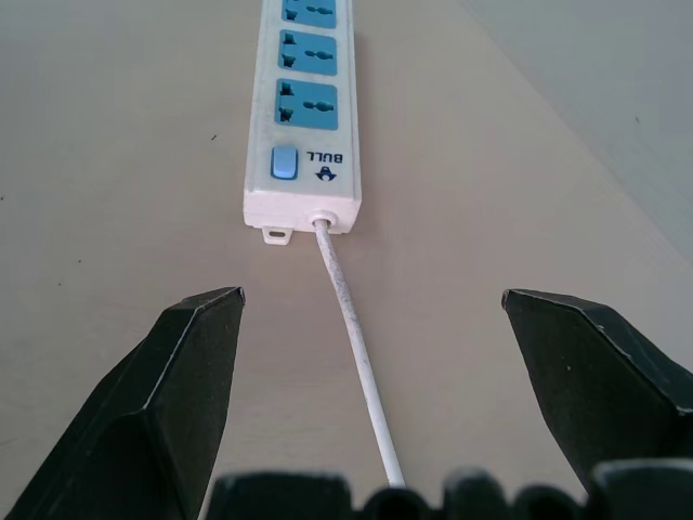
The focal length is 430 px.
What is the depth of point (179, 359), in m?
0.066
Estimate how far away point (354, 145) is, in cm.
22.9
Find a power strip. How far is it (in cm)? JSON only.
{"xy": [301, 165], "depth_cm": 21.2}
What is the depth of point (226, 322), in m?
0.092
